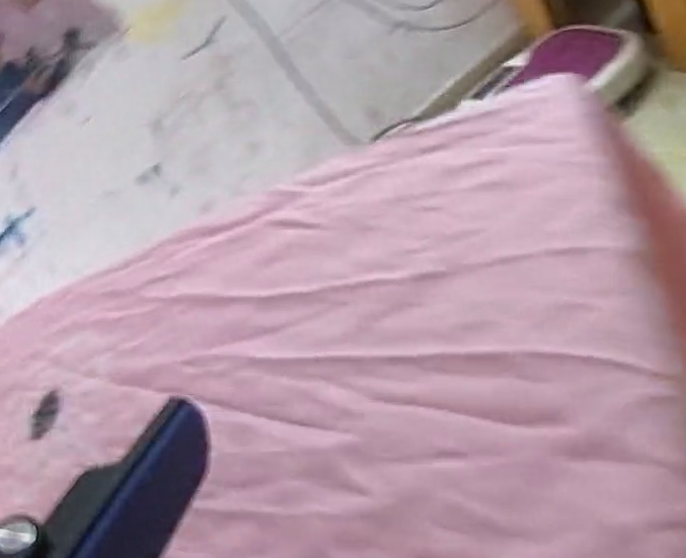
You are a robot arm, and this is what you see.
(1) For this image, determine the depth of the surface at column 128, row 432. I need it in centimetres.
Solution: The surface at column 128, row 432 sits about 30.1 cm away.
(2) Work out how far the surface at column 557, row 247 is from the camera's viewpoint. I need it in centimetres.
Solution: 21.9 cm.
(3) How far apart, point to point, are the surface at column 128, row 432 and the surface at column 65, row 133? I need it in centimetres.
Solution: It comes to 130.8 cm.
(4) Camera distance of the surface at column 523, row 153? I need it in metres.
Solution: Around 0.267 m.
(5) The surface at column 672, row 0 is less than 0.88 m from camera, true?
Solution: no
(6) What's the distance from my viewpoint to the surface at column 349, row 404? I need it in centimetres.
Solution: Around 22.7 cm.
